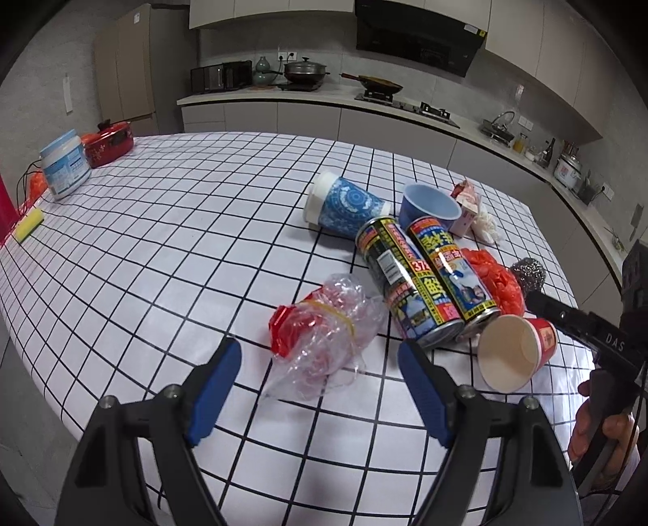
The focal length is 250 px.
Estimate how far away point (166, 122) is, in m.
1.496
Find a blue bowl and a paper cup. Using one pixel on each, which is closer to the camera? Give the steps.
Blue bowl: pixel (421, 200), depth ≈ 31.5 cm
Paper cup: pixel (338, 205), depth ≈ 25.0 cm
Comparison: 25.0 < 31.5
Closer: paper cup
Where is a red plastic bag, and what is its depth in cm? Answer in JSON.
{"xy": [500, 282], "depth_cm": 20.6}
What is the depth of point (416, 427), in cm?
15.7
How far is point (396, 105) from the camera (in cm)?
131.0
